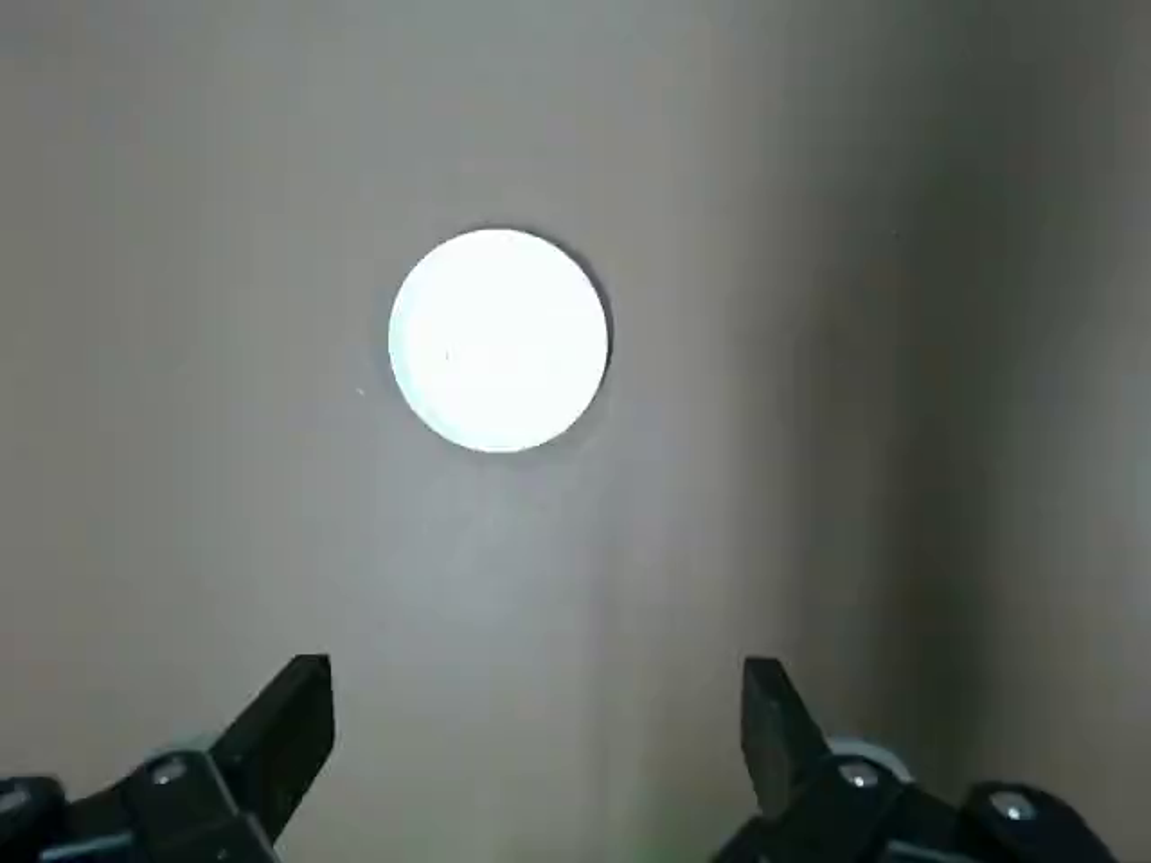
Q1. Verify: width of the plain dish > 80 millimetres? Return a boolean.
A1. True

